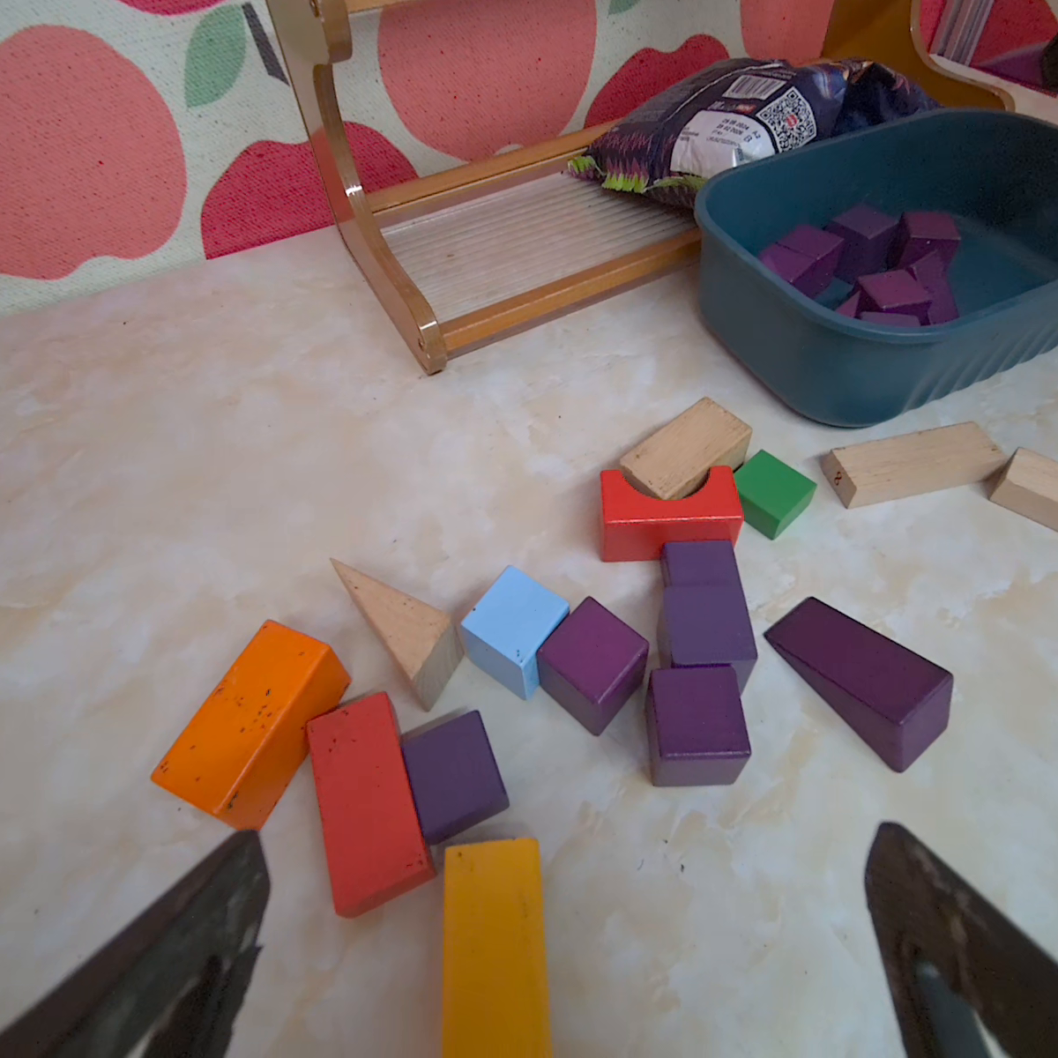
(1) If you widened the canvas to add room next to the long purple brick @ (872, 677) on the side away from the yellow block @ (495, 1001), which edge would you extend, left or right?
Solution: right
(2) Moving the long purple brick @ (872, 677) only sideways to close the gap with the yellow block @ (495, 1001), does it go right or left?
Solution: left
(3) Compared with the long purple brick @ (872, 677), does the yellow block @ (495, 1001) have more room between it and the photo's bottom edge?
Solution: no
